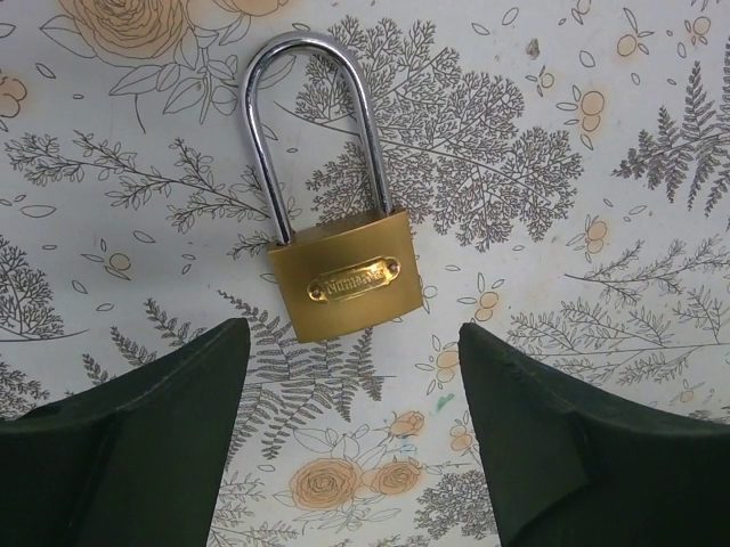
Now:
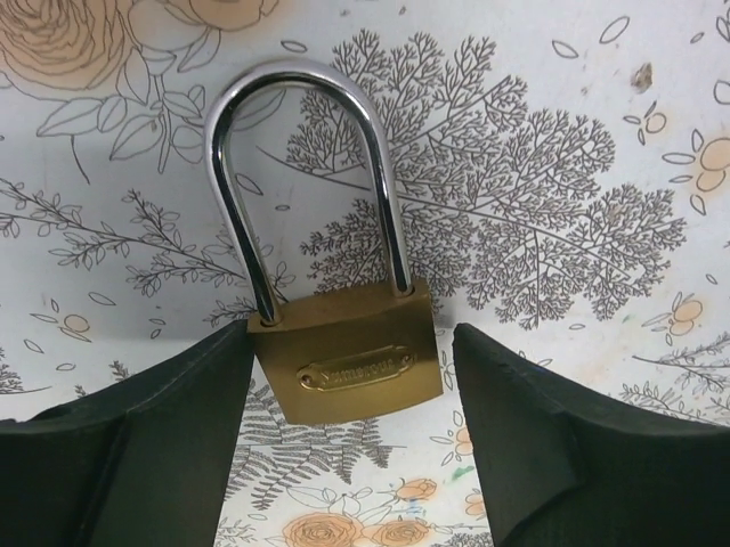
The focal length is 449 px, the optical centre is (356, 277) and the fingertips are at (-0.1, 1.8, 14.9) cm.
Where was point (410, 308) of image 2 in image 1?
[392, 221]
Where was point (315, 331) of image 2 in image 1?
[322, 245]
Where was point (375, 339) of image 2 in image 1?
[367, 250]
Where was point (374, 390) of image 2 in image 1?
[369, 298]
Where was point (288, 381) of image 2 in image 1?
[299, 294]
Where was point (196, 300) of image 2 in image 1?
[222, 234]
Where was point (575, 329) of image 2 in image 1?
[518, 250]
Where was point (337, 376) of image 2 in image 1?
[339, 286]
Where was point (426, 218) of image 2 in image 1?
[398, 156]
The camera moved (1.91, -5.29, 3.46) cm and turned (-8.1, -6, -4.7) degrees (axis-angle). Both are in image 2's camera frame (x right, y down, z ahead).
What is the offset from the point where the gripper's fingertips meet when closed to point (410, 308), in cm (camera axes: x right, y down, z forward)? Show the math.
Same point in image 1: (392, 221)
Lens distortion: small
Without the rotation = (392, 221) rotated by (8.1, 6, 4.7) degrees = (449, 159)
Parallax in y = 159 - 308 = -149 px
Pixels from centre = 159 - 277 = -118 px
Depth = (focal length * move down - pixels from centre * move ahead) / parallax = (449 * (-5.29) - (-118) * 3.46) / (-149) = (-2375.21 - (-408.28)) / (-149) = -1966.93 / (-149) = 13.2 cm
Right of the camera = (x - centre x) * depth / focal length = (410 - 356) * 13.2 / 449 = 1.6 cm
Down from the camera = (y - centre y) * depth / focal length = (308 - 277) * 13.2 / 449 = 0.9 cm
From the fingertips = (right, down, depth) - fingertips = (1.6, 0.9, 13.2) - (-0.1, 1.8, 14.9) = (1.7, -0.9, -1.7) cm
Between the fingers? no
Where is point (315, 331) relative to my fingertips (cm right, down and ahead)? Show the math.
Same point in image 1: (322, 245)
Lens distortion: small
Without the rotation = (322, 245) rotated by (8.1, 6, 4.7) degrees = (374, 179)
Parallax in y = 179 - 331 = -152 px
Pixels from centre = 179 - 277 = -98 px
Depth = (focal length * move down - pixels from centre * move ahead) / parallax = (449 * (-5.29) - (-98) * 3.46) / (-152) = (-2375.21 - (-339.08)) / (-152) = -2036.13 / (-152) = 13.4 cm
Right of the camera = (x - centre x) * depth / focal length = (315 - 356) * 13.4 / 449 = -1.2 cm
Down from the camera = (y - centre y) * depth / focal length = (331 - 277) * 13.4 / 449 = 1.6 cm
From the fingertips = (right, down, depth) - fingertips = (-1.2, 1.6, 13.4) - (-0.1, 1.8, 14.9) = (-1.1, -0.2, -1.5) cm
Between the fingers? maybe
